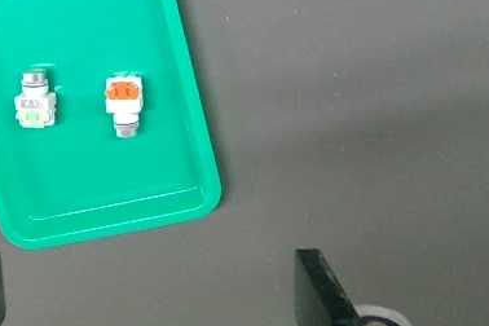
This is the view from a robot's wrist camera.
For the fingers to line up with the green tray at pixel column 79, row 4, the hand should shift 4.0 inches left.
The forward distance from the fingertips along the gripper's axis to the green tray is 15.4 inches.
